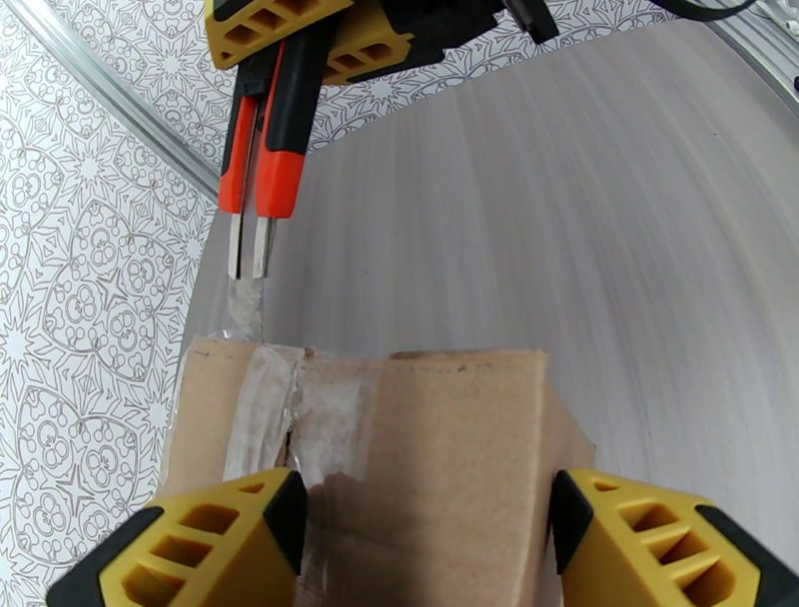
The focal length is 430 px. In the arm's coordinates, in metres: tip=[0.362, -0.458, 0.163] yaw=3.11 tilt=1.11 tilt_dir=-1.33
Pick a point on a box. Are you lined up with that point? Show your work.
Box: at (429, 448)
Where the gripper would land if it went straight down: (433, 496)
Gap right in the picture ≈ 0.004 m
Gap up in the picture ≈ 0.009 m
Picture right, in the arm's axes = (cos(yaw), sin(yaw)) = (cos(3.11), sin(3.11)) = (-1.000, 0.032)
Picture up, in the arm's axes = (-sin(yaw), cos(yaw)) = (-0.032, -1.000)
Move = gap right * picture right + gap up * picture up = 0.004 * (-1.000, 0.032) + 0.009 * (-0.032, -1.000) = (-0.004, -0.009) m
Target = tip + move = (0.362, -0.458) + (-0.004, -0.009) = (0.358, -0.467) m
Length of the move = sqrt((-0.004)^2 + (-0.009)^2) = 0.010 m
Lined up (within 0.02 m)? 0.010 < 0.02, so yes
